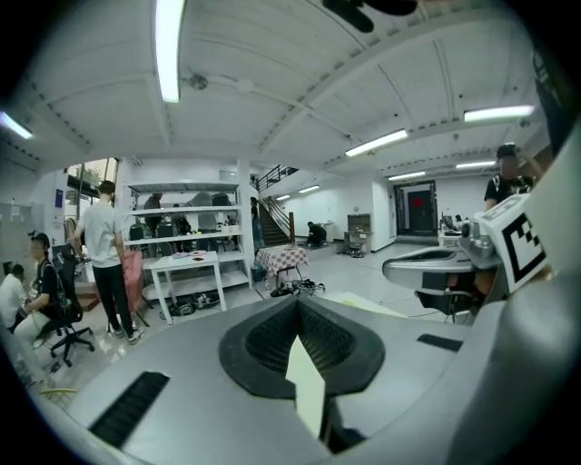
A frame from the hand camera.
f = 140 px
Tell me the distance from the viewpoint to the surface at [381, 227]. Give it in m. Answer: 4.32
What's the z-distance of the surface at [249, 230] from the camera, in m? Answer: 2.52
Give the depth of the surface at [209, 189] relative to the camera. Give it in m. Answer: 2.18
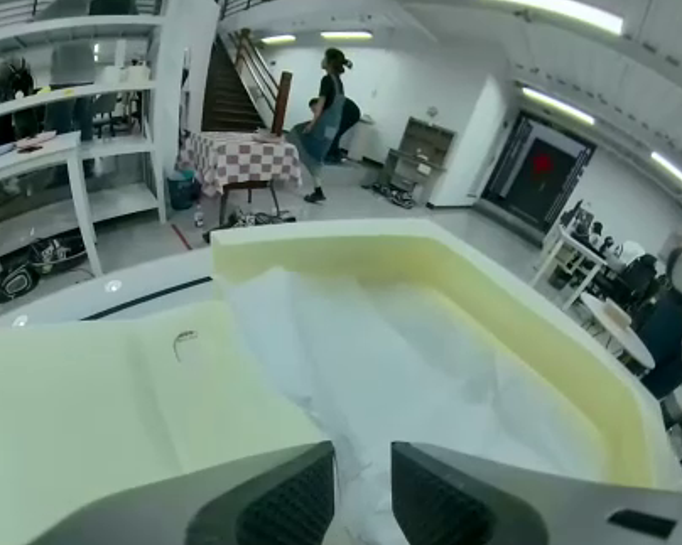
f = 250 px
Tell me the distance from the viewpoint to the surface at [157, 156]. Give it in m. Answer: 1.66
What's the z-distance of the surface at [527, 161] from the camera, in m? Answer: 5.62
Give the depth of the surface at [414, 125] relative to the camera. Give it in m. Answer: 3.93
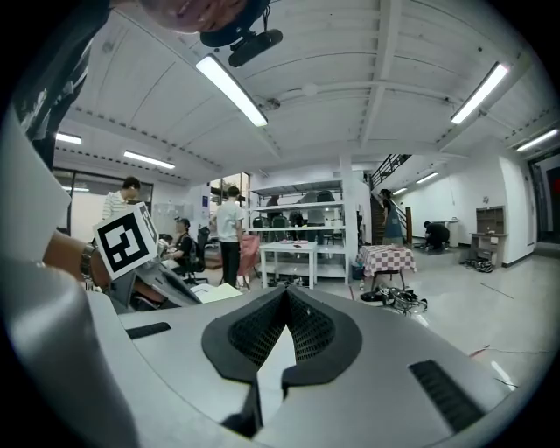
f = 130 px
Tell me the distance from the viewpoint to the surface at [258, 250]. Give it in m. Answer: 2.50
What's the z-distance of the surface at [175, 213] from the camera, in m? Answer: 3.48
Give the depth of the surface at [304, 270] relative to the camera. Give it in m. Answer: 2.44
